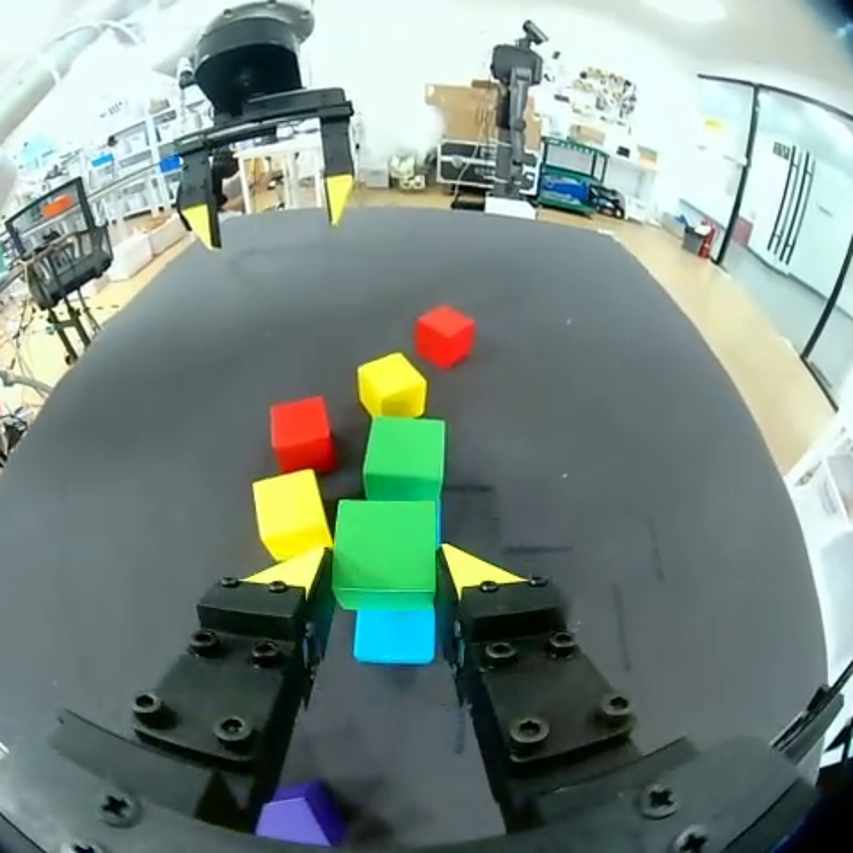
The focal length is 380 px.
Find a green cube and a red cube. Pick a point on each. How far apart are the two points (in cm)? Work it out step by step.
Green cube: at (382, 537), depth ≈ 10.6 cm
Red cube: at (446, 333), depth ≈ 24.9 cm
Offset in the image plane ≈ 9.8 cm
Depth offset = 24.9 - 10.6 = 14.3 cm
Distance = √(offset in the image plane² + depth offset²) = √(9.8² + 14.3²) = 17.3 cm
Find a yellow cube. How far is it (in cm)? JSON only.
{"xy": [288, 502], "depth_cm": 16.0}
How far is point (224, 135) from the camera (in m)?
0.201
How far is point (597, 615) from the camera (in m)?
0.147
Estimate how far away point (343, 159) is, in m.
0.219
